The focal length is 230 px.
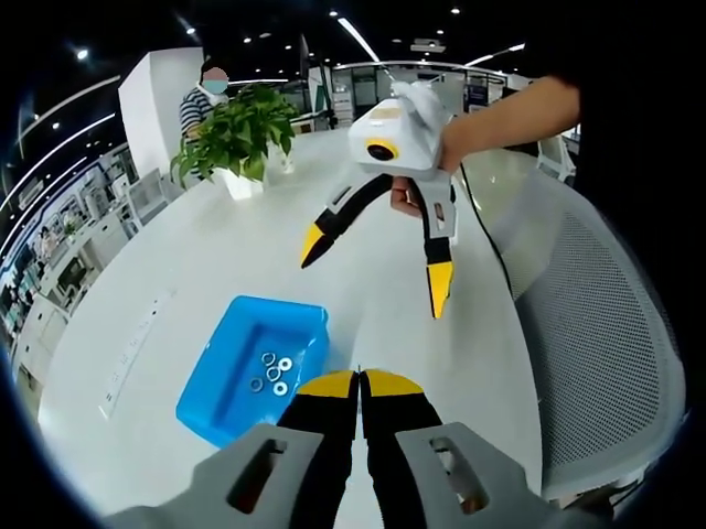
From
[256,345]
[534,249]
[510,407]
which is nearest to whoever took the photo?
[510,407]

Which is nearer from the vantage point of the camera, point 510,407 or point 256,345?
point 510,407

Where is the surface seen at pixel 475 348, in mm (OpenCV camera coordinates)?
(134, 95, 227)

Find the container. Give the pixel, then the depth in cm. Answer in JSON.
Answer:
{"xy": [226, 386], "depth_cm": 20.9}

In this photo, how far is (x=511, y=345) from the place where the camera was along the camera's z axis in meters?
0.22

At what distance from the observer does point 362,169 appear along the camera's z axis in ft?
0.73

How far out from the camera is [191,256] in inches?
16.91

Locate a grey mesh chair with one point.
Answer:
(596, 331)

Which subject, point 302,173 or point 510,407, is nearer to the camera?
point 510,407

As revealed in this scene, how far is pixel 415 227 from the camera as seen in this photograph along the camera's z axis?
41.7 centimetres

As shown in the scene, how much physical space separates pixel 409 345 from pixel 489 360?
0.09 meters

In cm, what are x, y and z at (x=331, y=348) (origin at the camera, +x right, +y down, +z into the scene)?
(-3.0, 9.5, 25.1)

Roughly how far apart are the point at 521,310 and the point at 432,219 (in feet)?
0.76

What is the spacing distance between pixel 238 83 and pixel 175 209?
4822 millimetres

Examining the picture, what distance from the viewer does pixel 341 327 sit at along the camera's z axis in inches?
10.72

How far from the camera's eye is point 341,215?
235 mm

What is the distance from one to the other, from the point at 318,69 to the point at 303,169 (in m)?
1.42

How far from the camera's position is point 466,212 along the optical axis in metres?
0.45

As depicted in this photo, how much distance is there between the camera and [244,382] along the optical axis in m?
0.22
